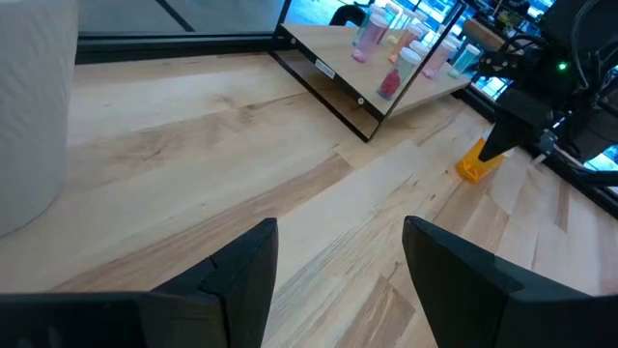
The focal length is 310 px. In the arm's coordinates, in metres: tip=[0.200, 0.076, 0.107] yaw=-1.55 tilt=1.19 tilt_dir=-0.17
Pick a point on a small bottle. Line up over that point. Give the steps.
Small bottle: at (408, 59)
Going straight down, the gripper lands at: (241, 343)
Error right in the image ≈ 0.123 m
Error up in the image ≈ 0.295 m
Image right, in the arm's axes = (cos(yaw), sin(yaw)) = (cos(-1.55), sin(-1.55)) = (0.021, -1.000)
Image up, in the arm's axes = (-sin(yaw), cos(yaw)) = (1.000, 0.021)
Move = error right × image right + error up × image up = 0.123 × (0.021, -1.000) + 0.295 × (1.000, 0.021) = (0.298, -0.117) m
Target = tip + move = (0.200, 0.076) + (0.298, -0.117) = (0.498, -0.041) m
Length of the move = √(0.298² + (-0.117)²) = 0.320 m
Lined up already (within 0.02 m)? 0.320 ≥ 0.02, so no
